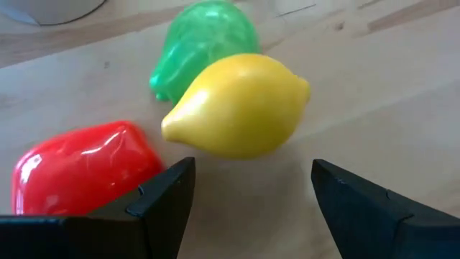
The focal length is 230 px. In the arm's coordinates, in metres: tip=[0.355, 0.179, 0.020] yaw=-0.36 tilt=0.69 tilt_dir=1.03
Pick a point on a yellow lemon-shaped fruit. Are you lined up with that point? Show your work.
Yellow lemon-shaped fruit: pixel (237, 104)
Spot straight below the gripper: (249, 174)
Offset right in the image ≈ -0.012 m
Offset up in the image ≈ 0.018 m
Image right, in the arm's axes = (cos(yaw), sin(yaw)) = (cos(-0.36), sin(-0.36)) = (0.936, -0.352)
Image up, in the arm's axes = (-sin(yaw), cos(yaw)) = (0.352, 0.936)
Move = offset right × image right + offset up × image up = -0.012 × (0.936, -0.352) + 0.018 × (0.352, 0.936) = (-0.005, 0.021) m
Target = tip + move = (0.355, 0.179) + (-0.005, 0.021) = (0.350, 0.200) m
Length of the move = √((-0.005)² + 0.021²) = 0.022 m
Lined up (within 0.02 m)? 0.022 ≥ 0.02, so no
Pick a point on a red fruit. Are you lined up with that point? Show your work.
Red fruit: pixel (82, 165)
Spot straight below the gripper: (249, 174)
Offset right in the image ≈ -0.070 m
Offset up in the image ≈ -0.001 m
Image right, in the arm's axes = (cos(yaw), sin(yaw)) = (cos(-0.36), sin(-0.36)) = (0.936, -0.352)
Image up, in the arm's axes = (-sin(yaw), cos(yaw)) = (0.352, 0.936)
Move = offset right × image right + offset up × image up = -0.070 × (0.936, -0.352) + (-0.001) × (0.352, 0.936) = (-0.066, 0.024) m
Target = tip + move = (0.355, 0.179) + (-0.066, 0.024) = (0.289, 0.203) m
Length of the move = √((-0.066)² + 0.024²) = 0.070 m
Lined up (within 0.02 m)? 0.070 ≥ 0.02, so no
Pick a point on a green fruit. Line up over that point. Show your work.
Green fruit: pixel (205, 43)
Spot straight below the gripper: (249, 174)
Offset right in the image ≈ -0.024 m
Offset up in the image ≈ 0.058 m
Image right, in the arm's axes = (cos(yaw), sin(yaw)) = (cos(-0.36), sin(-0.36)) = (0.936, -0.352)
Image up, in the arm's axes = (-sin(yaw), cos(yaw)) = (0.352, 0.936)
Move = offset right × image right + offset up × image up = -0.024 × (0.936, -0.352) + 0.058 × (0.352, 0.936) = (-0.002, 0.063) m
Target = tip + move = (0.355, 0.179) + (-0.002, 0.063) = (0.353, 0.242) m
Length of the move = √((-0.002)² + 0.063²) = 0.063 m
Lined up to begin with (within 0.02 m)? 0.063 ≥ 0.02, so no
